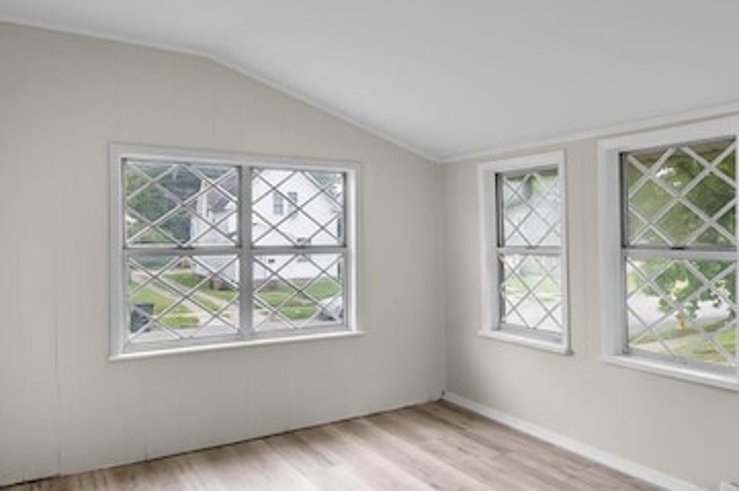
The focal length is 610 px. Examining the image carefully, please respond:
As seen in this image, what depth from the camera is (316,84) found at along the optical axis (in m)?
4.08

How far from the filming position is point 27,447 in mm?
3780

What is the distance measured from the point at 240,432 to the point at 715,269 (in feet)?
10.2

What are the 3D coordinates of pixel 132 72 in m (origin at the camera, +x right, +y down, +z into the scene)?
(-1.40, -1.06, 3.95)

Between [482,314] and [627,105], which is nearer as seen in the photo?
[627,105]

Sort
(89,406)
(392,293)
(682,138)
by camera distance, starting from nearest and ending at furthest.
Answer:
(682,138) < (89,406) < (392,293)

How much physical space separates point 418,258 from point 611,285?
1.74 metres

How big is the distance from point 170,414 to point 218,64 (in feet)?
7.33

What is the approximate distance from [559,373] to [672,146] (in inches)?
62.1

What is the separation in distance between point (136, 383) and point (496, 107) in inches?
107

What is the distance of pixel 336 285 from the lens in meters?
4.67

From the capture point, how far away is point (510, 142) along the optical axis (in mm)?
3988

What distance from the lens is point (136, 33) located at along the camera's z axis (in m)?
3.84

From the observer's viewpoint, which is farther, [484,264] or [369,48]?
[484,264]

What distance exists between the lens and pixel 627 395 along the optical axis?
3257 mm

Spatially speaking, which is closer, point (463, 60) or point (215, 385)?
point (463, 60)

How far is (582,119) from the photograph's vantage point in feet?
10.9

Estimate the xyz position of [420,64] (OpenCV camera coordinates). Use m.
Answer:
(0.30, -1.00, 3.31)

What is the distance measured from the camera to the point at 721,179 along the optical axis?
9.21 feet

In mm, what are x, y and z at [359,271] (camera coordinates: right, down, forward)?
(-44, 180, 4586)

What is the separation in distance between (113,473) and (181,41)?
2.57m

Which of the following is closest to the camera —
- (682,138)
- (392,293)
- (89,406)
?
(682,138)

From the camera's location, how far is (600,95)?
117 inches
